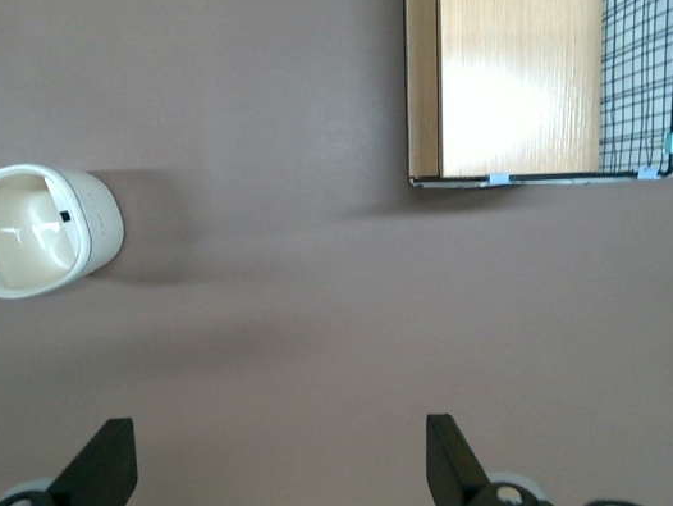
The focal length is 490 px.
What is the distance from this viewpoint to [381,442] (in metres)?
0.683

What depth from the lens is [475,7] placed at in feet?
1.537

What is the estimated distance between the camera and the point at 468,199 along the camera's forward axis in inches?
25.12

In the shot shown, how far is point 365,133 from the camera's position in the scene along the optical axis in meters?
0.616

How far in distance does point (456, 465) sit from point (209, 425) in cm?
61.7

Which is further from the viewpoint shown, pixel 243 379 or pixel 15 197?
pixel 243 379

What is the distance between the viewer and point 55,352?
24.98 inches

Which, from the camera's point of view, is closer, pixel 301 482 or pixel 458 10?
pixel 458 10

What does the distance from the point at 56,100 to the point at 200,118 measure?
0.580ft

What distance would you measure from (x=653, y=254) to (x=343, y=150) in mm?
434

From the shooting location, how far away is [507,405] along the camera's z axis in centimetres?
68.6

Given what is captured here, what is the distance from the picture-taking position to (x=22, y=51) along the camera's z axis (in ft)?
1.880

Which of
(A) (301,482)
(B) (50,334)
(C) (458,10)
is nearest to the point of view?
(C) (458,10)

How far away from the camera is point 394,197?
63.1 cm

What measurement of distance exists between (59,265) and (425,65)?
44.2 cm

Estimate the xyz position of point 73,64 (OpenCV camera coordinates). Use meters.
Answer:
(-0.321, -0.230, 0.579)

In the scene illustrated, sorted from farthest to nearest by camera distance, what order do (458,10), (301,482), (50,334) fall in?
(301,482) > (50,334) > (458,10)

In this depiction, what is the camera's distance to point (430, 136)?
51.6cm

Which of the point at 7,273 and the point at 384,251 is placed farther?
the point at 384,251

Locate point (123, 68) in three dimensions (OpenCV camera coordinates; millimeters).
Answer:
(-260, -226, 584)

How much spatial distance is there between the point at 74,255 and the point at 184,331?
0.617ft

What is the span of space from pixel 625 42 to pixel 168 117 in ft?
1.622

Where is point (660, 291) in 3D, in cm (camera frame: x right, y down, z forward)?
(43.4, 5.1, 67.4)
